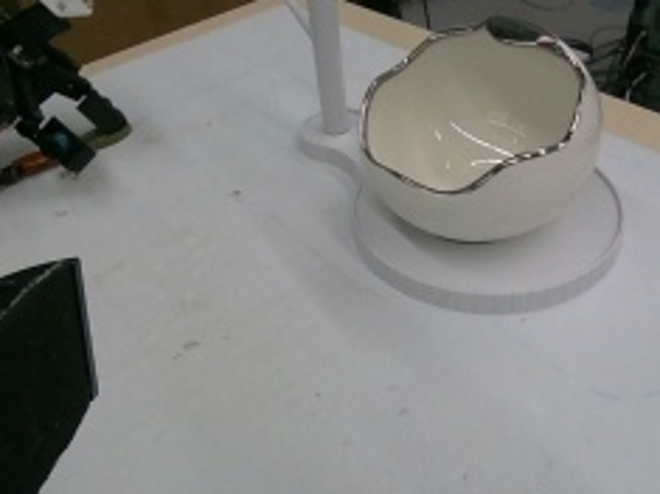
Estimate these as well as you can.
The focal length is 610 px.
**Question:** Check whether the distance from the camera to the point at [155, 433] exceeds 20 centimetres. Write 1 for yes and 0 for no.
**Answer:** 1

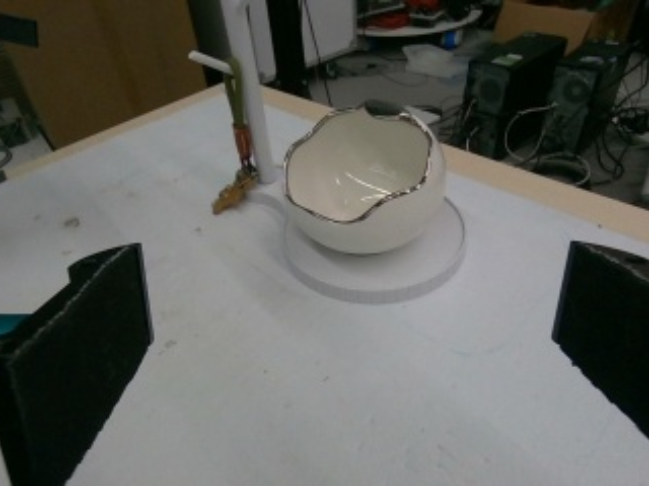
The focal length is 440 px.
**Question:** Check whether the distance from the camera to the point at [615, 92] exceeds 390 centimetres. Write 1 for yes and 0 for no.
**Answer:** 0

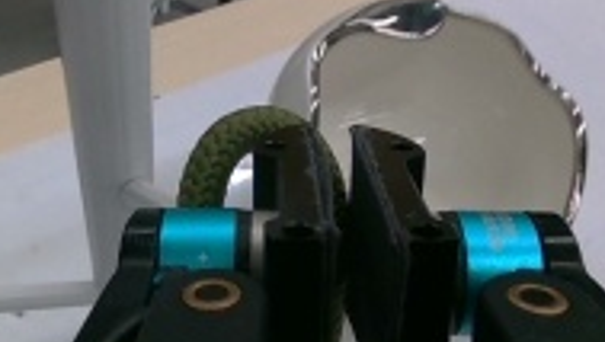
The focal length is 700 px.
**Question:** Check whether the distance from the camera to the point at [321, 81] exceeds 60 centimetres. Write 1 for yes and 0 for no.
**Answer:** 0

